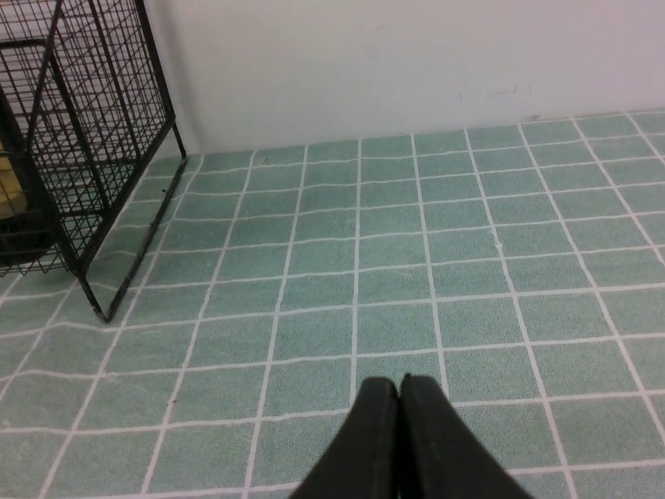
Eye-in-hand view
Depth order question: does point (383, 478) come after point (482, 339) going away from the camera? Return a boolean. False
Depth order question: does point (22, 249) come after point (167, 118) going away from the camera? Return a boolean. False
Depth order question: does point (470, 346) come after point (559, 45) going away from the camera? Return a boolean. False
Estimate the true distance between point (233, 299) and point (167, 118). Measure in millimetres. Spell it out. Two hundred twenty-two millimetres.
How much distance separates the camera from point (233, 299)? Measure in millimetres. Spell it out. Four hundred eleven millimetres.
Compute the norm of the vector from point (383, 478) to point (470, 346). Measure in millimetres. Spell it out. Two hundred seventy-six millimetres.
